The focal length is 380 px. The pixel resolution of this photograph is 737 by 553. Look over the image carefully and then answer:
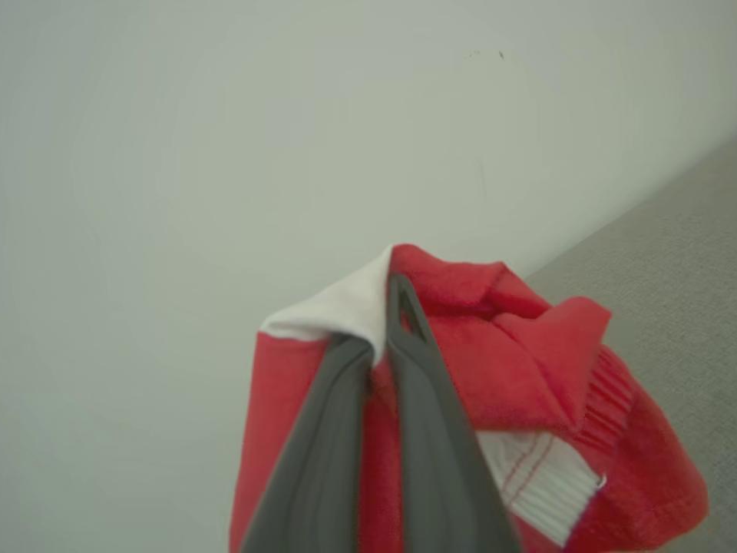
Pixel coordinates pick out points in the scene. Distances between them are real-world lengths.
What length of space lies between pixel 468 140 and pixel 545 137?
100 millimetres

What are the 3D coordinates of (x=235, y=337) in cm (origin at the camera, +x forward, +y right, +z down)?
(50.3, -17.4, 7.9)

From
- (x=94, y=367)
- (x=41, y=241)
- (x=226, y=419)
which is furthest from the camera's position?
(x=226, y=419)

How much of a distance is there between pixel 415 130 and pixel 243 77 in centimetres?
18.9

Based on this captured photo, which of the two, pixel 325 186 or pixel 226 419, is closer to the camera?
pixel 325 186

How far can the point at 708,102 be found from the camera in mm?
500

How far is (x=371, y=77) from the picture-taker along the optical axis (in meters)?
0.399

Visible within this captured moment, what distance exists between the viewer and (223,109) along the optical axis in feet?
1.263

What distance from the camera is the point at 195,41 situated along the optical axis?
1.162 feet

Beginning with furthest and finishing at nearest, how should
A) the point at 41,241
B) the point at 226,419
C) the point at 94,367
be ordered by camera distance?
the point at 226,419 → the point at 94,367 → the point at 41,241

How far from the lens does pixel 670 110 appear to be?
489 millimetres

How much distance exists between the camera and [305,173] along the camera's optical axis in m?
0.429

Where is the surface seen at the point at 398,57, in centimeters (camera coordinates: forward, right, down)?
(39.6, 3.2, -22.9)

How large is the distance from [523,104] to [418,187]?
0.504ft

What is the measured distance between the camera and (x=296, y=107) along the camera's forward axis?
0.397 m

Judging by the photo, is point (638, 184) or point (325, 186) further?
point (638, 184)

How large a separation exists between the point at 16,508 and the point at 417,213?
2.408 feet

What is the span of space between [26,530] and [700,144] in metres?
1.147

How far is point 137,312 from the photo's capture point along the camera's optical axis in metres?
0.461

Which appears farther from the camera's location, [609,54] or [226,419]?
[226,419]

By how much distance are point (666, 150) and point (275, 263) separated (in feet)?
1.758

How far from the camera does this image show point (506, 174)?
18.83 inches

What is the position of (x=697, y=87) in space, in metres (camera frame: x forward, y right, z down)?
(0.485, 0.428, -0.245)
